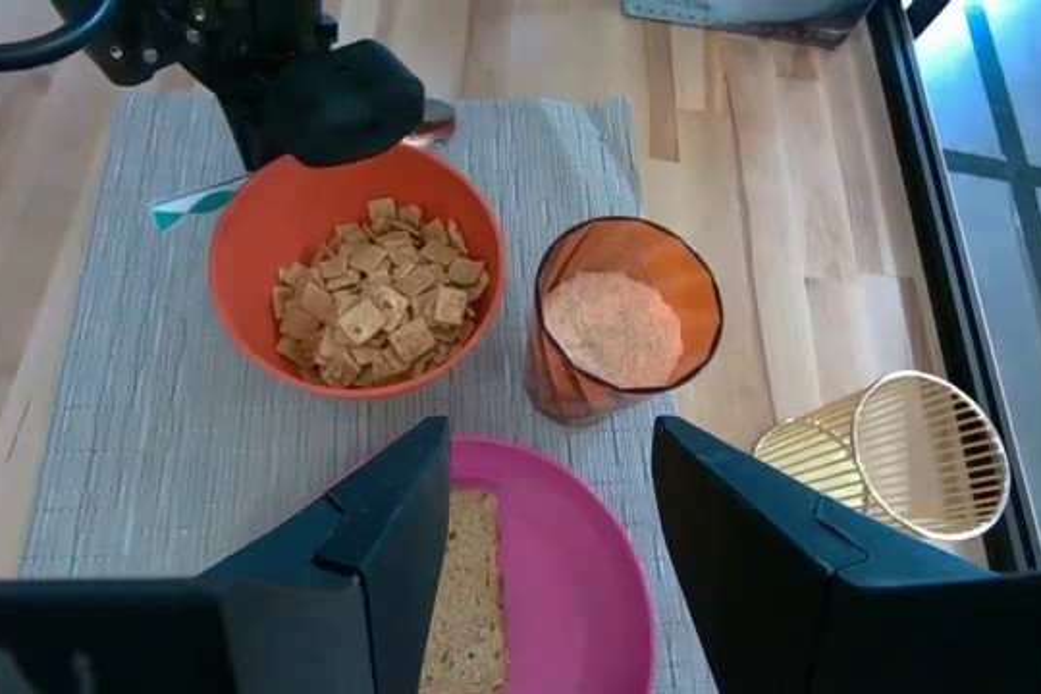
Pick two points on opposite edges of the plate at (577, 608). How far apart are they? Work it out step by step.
Actual size ≈ 7.0 cm
Edge pixels: (503, 577), (631, 546)
Apparent size = √((631 − 503)² + (577 − 546)²) = 132 px
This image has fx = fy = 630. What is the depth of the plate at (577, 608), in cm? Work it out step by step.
Depth = focal length × actual size / apparent size = 630 × 7.0 / 132 = 33.4 cm
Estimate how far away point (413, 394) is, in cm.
37.1
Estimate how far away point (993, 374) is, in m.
0.416
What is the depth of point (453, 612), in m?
0.312
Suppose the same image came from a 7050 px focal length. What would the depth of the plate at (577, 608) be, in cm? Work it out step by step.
Depth = focal length × actual size / apparent size = 7050 × 7.0 / 132 = 373.9 cm
